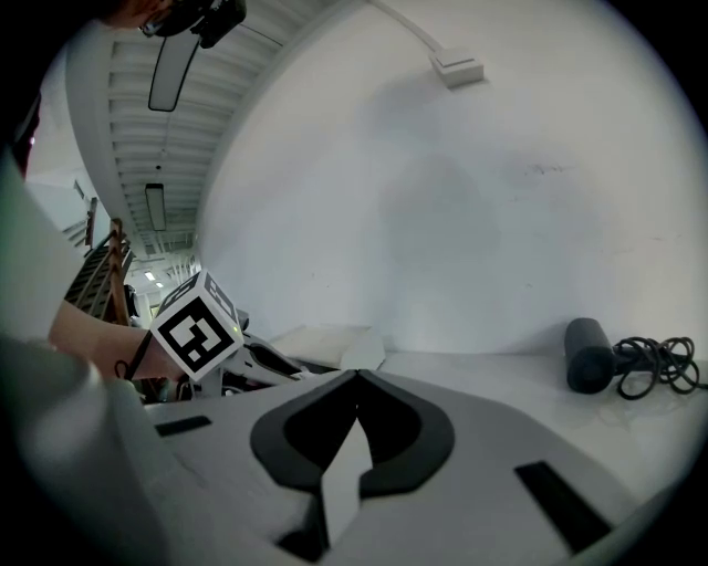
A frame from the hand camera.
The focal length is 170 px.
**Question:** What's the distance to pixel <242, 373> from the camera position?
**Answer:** approx. 0.134 m

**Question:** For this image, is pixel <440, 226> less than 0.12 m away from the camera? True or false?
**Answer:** false

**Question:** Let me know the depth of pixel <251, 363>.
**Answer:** approx. 0.156 m

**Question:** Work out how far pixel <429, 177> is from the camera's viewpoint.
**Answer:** approx. 0.271 m

